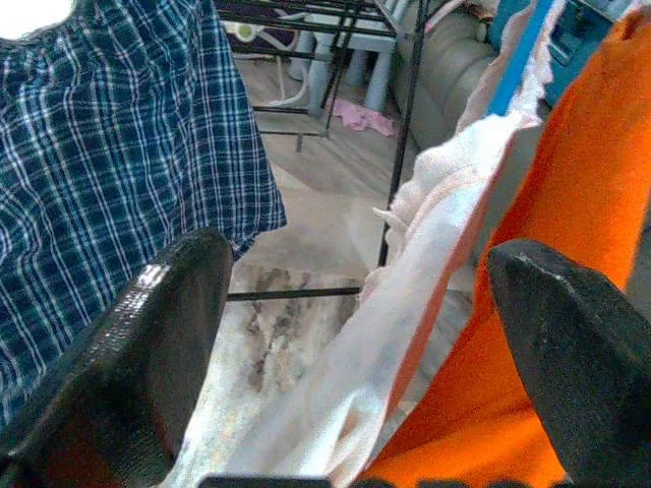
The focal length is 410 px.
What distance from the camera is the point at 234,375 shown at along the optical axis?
815 millimetres

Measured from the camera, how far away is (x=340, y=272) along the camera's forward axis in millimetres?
1024

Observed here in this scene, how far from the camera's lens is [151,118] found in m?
0.306

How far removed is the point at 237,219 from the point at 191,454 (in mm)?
497

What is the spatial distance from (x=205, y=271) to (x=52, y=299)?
278 mm

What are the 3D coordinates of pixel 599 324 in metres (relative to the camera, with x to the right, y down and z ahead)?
(0.043, 0.013, 0.064)

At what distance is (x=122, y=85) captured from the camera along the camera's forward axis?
0.284m

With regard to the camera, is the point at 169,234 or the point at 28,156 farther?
the point at 169,234

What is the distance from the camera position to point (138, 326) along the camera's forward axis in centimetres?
6.2

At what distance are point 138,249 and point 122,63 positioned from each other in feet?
0.450

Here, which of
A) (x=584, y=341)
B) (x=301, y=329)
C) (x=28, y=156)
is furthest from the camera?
(x=301, y=329)

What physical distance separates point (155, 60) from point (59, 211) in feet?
0.410

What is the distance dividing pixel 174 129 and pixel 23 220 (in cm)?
12.0

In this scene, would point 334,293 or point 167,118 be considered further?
point 334,293

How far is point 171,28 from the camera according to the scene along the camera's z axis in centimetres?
28.8

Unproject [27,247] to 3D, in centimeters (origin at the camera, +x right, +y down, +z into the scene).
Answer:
(-19.8, 0.5, 27.5)

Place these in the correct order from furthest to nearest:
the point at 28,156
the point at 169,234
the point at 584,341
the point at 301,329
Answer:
1. the point at 301,329
2. the point at 169,234
3. the point at 28,156
4. the point at 584,341

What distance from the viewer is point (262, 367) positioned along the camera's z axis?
0.837 metres

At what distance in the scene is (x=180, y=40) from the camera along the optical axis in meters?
0.293

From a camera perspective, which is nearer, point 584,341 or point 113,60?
point 584,341

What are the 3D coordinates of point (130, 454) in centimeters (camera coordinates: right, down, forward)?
(-2.9, 3.2, 6.2)

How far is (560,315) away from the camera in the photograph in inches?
2.86

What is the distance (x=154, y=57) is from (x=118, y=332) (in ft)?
0.936
